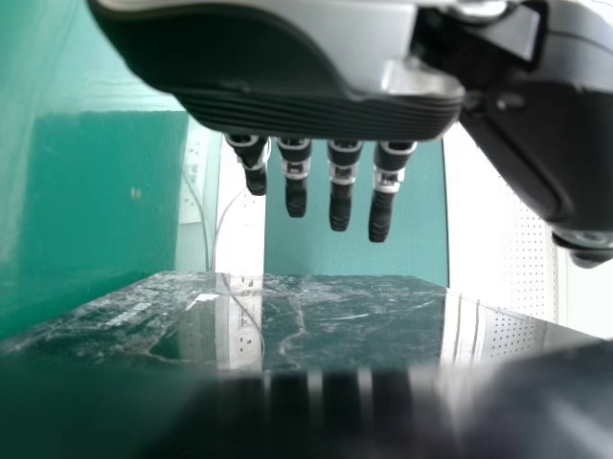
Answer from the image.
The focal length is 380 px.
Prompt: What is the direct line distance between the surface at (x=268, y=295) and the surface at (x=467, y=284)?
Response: approximately 60.3 cm

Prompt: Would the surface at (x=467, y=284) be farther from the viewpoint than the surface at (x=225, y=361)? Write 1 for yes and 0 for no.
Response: 1

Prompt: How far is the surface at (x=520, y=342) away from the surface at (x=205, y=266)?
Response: approximately 50.9 cm

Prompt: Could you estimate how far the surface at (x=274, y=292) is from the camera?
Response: approximately 26.2 cm

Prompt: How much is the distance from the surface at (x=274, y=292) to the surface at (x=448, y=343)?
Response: approximately 13.6 cm

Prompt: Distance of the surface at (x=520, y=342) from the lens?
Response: approximately 15.6 cm

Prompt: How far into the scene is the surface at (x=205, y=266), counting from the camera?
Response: approximately 58.6 cm

